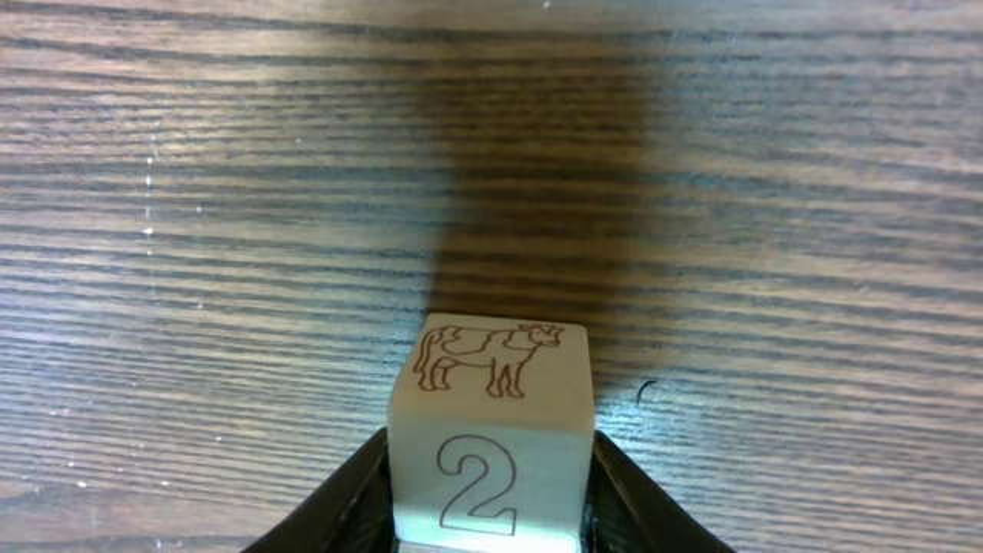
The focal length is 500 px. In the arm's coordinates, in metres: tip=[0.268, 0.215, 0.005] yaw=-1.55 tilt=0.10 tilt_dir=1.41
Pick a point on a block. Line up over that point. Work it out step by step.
Block: at (493, 392)
Going straight down, the gripper lands at: (486, 457)
Gap right in the image ≈ 0.002 m
Gap up in the image ≈ 0.024 m
Image right, in the arm's axes = (cos(yaw), sin(yaw)) = (cos(-1.55), sin(-1.55)) = (0.021, -1.000)
Image up, in the arm's axes = (-sin(yaw), cos(yaw)) = (1.000, 0.021)
Move = gap right × image right + gap up × image up = 0.002 × (0.021, -1.000) + 0.024 × (1.000, 0.021) = (0.024, -0.001) m
Goal = tip + move = (0.268, 0.215) + (0.024, -0.001) = (0.292, 0.214) m
Length of the move = √(0.024² + (-0.001)²) = 0.024 m
Already lined up (within 0.02 m)? 0.024 ≥ 0.02, so no
